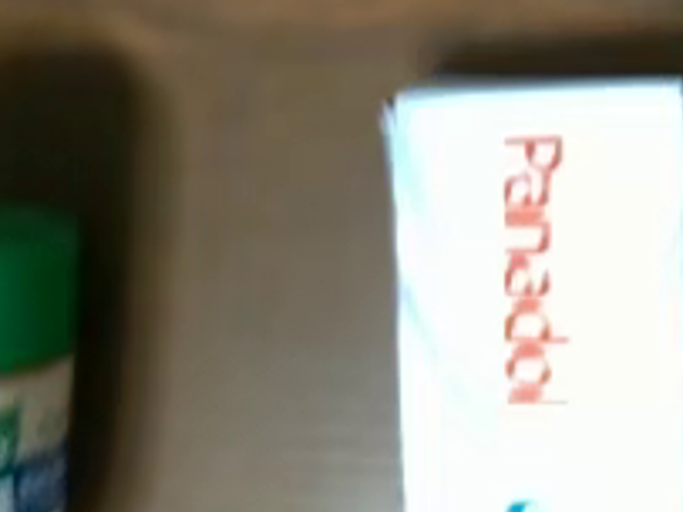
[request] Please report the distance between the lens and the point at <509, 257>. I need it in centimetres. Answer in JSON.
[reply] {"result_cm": 18.2}
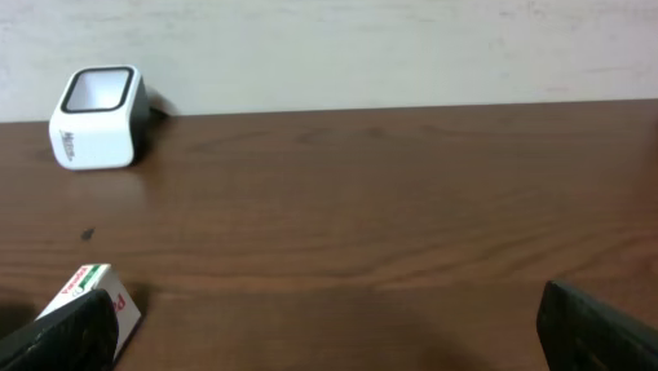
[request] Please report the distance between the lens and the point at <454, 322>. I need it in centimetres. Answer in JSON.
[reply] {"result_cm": 29.6}
